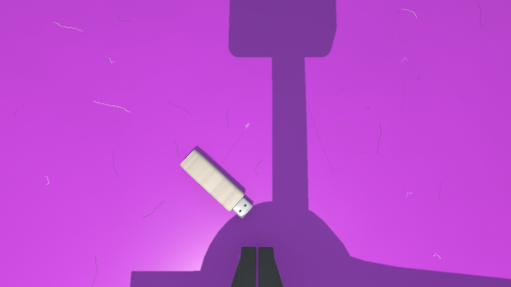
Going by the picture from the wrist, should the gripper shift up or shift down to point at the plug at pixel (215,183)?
Up
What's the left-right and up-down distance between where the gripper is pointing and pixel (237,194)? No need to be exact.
Left: 0 inches, up: 1 inch
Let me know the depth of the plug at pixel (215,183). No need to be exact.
5 inches
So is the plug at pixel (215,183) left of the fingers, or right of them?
Left
